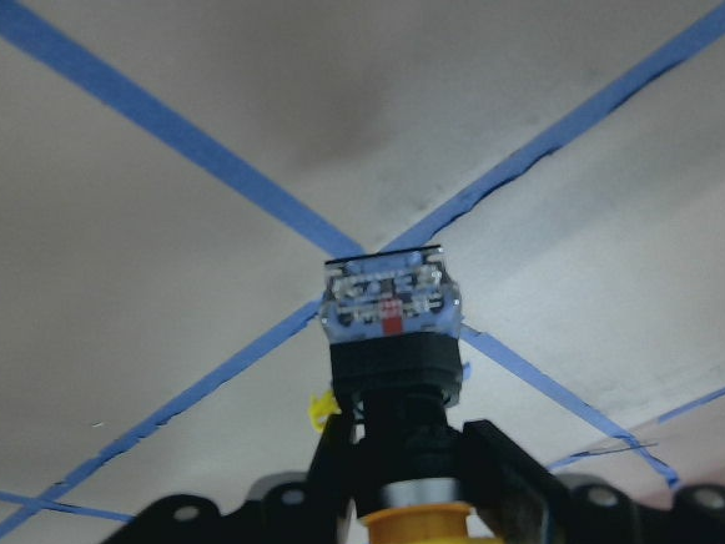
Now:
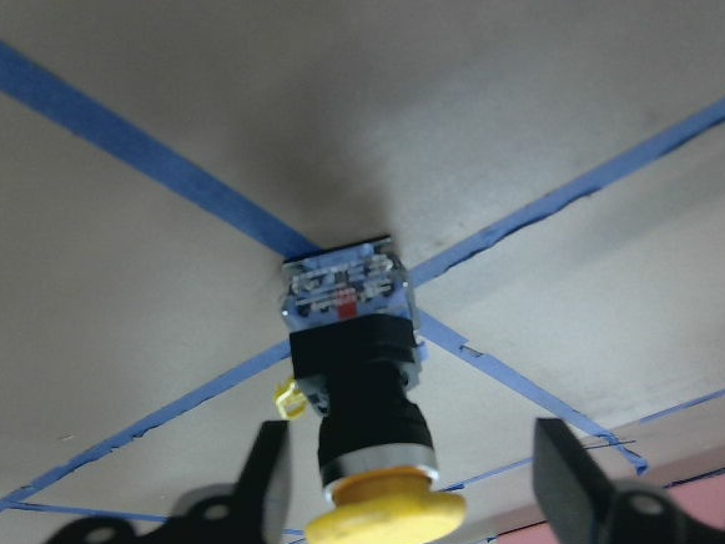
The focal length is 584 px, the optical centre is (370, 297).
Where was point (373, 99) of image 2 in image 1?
[344, 63]
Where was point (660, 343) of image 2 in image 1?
[657, 323]
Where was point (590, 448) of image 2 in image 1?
[610, 452]
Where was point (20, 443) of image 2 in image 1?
[57, 429]
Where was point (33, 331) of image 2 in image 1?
[68, 302]
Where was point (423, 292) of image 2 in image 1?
hidden
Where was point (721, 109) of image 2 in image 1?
[657, 64]
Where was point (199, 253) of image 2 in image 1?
[208, 219]
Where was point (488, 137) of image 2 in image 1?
[449, 98]
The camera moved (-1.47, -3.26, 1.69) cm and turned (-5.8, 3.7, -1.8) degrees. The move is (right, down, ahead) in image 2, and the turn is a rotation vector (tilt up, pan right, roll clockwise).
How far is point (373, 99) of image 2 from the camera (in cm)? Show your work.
Same point in image 1: (344, 63)
Lens distortion: small
Without the rotation = (344, 63) rotated by (5.8, -3.7, 1.8) degrees = (313, -11)
Shift in y = -11 - 99 = -110 px
Pixels from centre = -11 - 297 = -308 px
Depth = (focal length · move down - pixels from centre · move ahead) / shift = (584 · (-3.26) - (-308) · 1.69) / (-110) = (-1903.84 - (-520.52)) / (-110) = -1383.32 / (-110) = 12.6 cm
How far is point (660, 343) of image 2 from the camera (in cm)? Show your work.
Same point in image 1: (657, 323)
Lens distortion: small
Without the rotation = (657, 323) rotated by (5.8, -3.7, 1.8) degrees = (612, 272)
Shift in y = 272 - 343 = -71 px
Pixels from centre = 272 - 297 = -25 px
Depth = (focal length · move down - pixels from centre · move ahead) / shift = (584 · (-3.26) - (-25) · 1.69) / (-71) = (-1903.84 - (-42.25)) / (-71) = -1861.59 / (-71) = 26.2 cm
